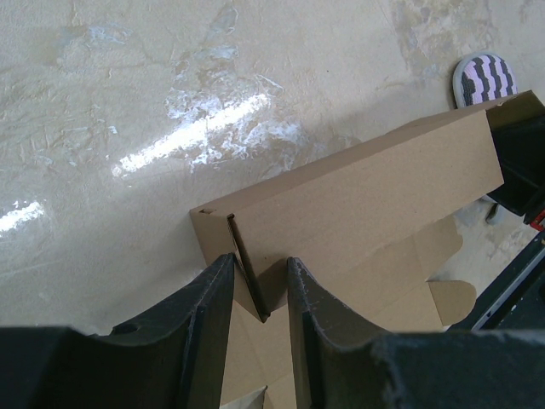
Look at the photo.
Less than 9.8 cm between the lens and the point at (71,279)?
no

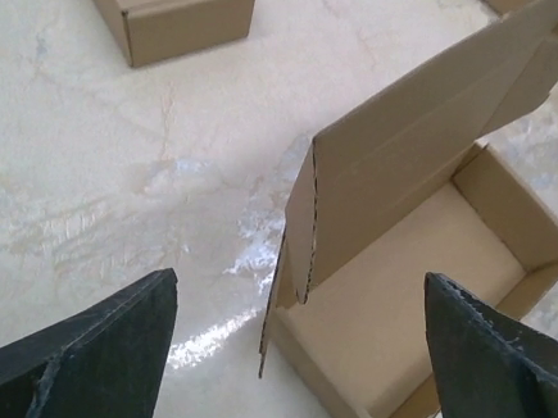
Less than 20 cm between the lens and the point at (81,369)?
yes

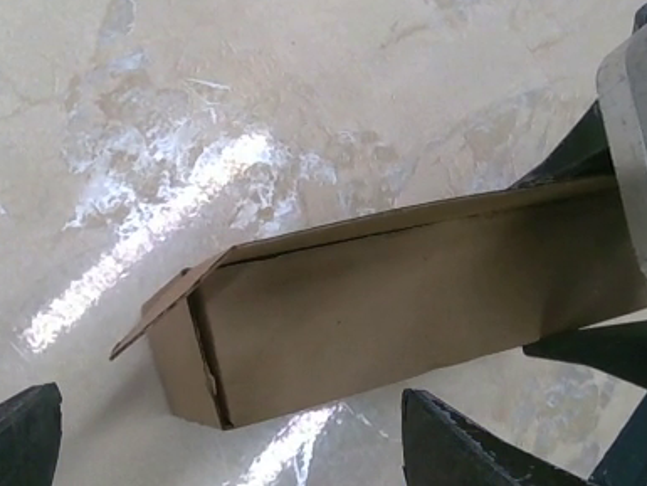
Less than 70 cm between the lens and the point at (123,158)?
yes

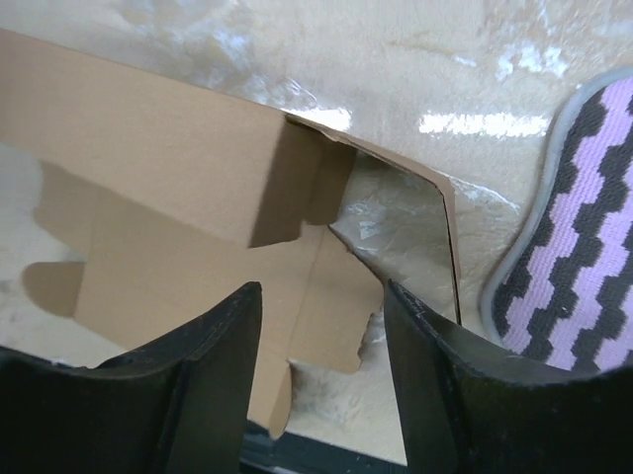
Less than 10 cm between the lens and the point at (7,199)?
no

